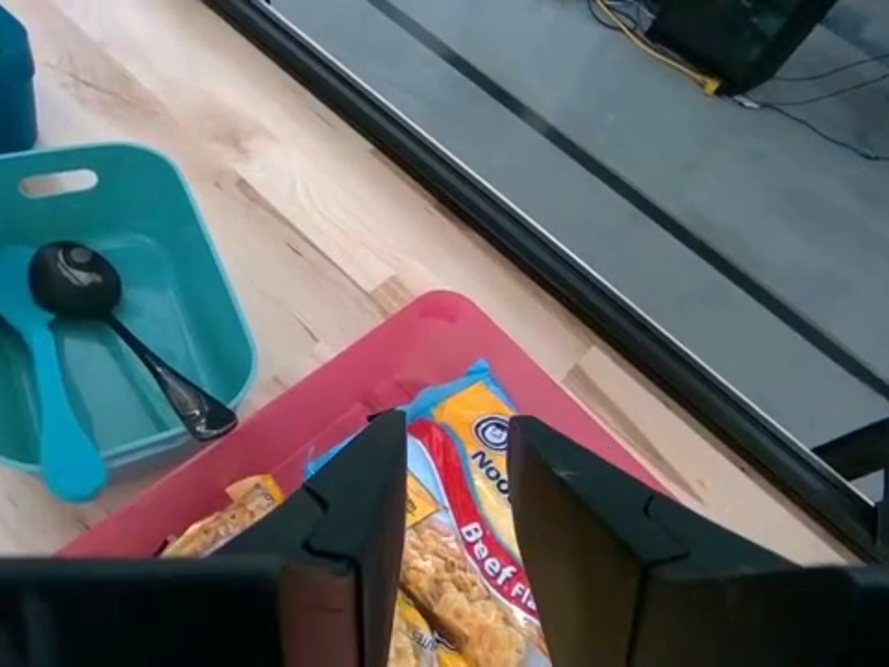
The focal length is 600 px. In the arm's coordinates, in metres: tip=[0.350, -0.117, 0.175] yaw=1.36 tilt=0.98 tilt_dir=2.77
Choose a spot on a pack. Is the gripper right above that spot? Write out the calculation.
Pack: at (449, 510)
Going straight down, the gripper lands at: (327, 616)
Offset right in the image ≈ 0.039 m
Offset up in the image ≈ 0.032 m
Image right, in the arm's axes = (cos(yaw), sin(yaw)) = (cos(1.36), sin(1.36)) = (0.209, 0.978)
Image up, in the arm's axes = (-sin(yaw), cos(yaw)) = (-0.978, 0.209)
Move = offset right × image right + offset up × image up = 0.039 × (0.209, 0.978) + 0.032 × (-0.978, 0.209) = (-0.023, 0.045) m
New position = tip + move = (0.350, -0.117) + (-0.023, 0.045) = (0.327, -0.072) m
Distance to move = √((-0.023)² + 0.045²) = 0.051 m
Lined up (within 0.02 m)? 0.051 ≥ 0.02, so no
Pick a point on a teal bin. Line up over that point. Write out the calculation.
Teal bin: at (89, 317)
Going straight down, the gripper lands at: (327, 616)
Offset right in the image ≈ -0.129 m
Offset up in the image ≈ 0.126 m
Image right, in the arm's axes = (cos(yaw), sin(yaw)) = (cos(1.36), sin(1.36)) = (0.209, 0.978)
Image up, in the arm's axes = (-sin(yaw), cos(yaw)) = (-0.978, 0.209)
Move = offset right × image right + offset up × image up = -0.129 × (0.209, 0.978) + 0.126 × (-0.978, 0.209) = (-0.150, -0.100) m
New position = tip + move = (0.350, -0.117) + (-0.150, -0.100) = (0.200, -0.217) m
Distance to move = √((-0.150)² + (-0.100)²) = 0.180 m
Already lined up (within 0.02 m)? 0.180 ≥ 0.02, so no
